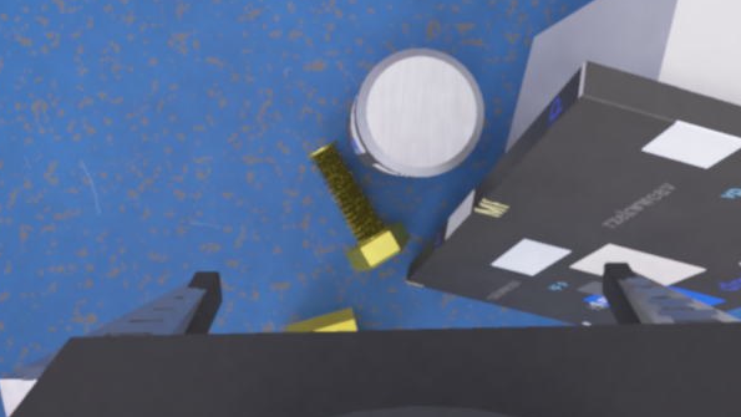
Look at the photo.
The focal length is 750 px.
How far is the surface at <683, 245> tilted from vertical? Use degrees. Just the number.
21
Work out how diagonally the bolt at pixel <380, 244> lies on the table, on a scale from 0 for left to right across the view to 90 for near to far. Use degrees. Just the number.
60
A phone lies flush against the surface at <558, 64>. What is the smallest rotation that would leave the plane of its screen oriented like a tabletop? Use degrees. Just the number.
90
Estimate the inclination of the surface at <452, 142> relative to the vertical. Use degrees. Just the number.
90
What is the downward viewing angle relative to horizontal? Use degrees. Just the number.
85
